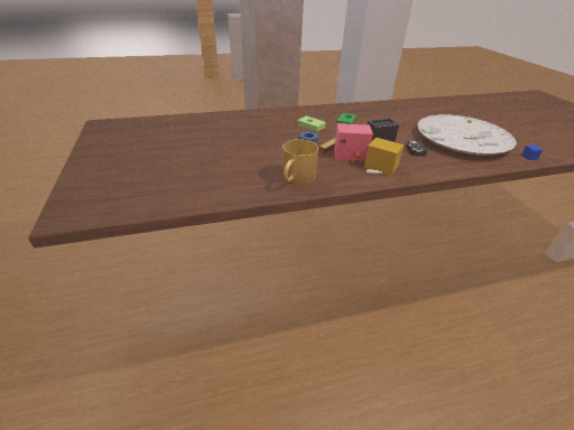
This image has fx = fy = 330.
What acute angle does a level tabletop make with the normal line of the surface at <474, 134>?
88°.
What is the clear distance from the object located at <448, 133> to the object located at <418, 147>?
2.1 cm.
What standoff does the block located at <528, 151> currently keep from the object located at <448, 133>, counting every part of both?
2.4 cm.
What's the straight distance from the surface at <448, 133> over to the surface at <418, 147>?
19.3 cm.
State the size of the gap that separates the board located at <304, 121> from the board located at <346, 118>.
5.4 cm.
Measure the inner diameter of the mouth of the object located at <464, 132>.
27.4 cm.
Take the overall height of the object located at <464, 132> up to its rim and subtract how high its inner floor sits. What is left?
2.3 cm.
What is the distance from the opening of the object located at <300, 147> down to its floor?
7.4 cm.
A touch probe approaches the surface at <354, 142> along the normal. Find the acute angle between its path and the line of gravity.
90°.
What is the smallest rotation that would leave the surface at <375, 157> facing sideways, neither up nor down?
0°.
